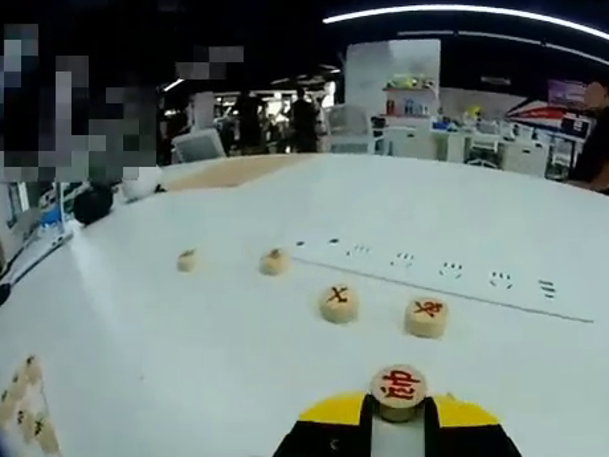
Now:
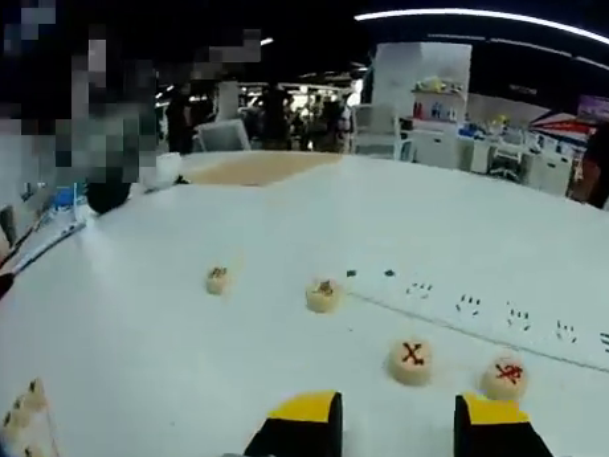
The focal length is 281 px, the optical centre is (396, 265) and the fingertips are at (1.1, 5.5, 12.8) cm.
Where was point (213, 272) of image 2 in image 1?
[183, 254]
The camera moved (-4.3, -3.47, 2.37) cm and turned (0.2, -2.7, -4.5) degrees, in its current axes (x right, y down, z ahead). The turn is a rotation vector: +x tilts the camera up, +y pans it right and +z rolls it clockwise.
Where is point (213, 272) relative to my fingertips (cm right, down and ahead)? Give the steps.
In image 1: (183, 254)
Lens distortion: too large to triangulate
Depth ≈ 21.5 cm
Right of the camera ≈ -16.5 cm
Down from the camera ≈ 0.6 cm
From the fingertips = (right, down, depth) − fingertips = (-16.5, 0.6, 21.5) − (1.1, 5.5, 12.8) = (-17.6, -4.9, 8.7) cm
Between the fingers? no
